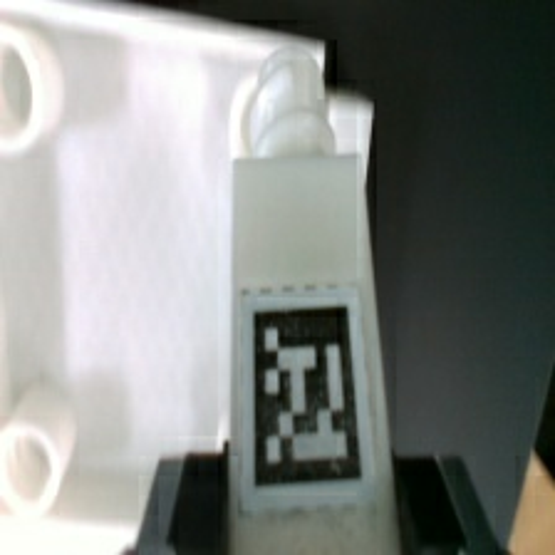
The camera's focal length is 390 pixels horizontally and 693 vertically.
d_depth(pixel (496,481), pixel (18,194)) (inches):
3
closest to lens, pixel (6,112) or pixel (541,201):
pixel (6,112)
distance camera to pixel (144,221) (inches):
8
